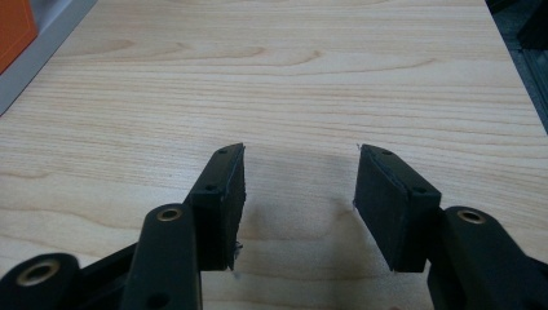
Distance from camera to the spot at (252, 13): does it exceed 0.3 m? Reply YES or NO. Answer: NO
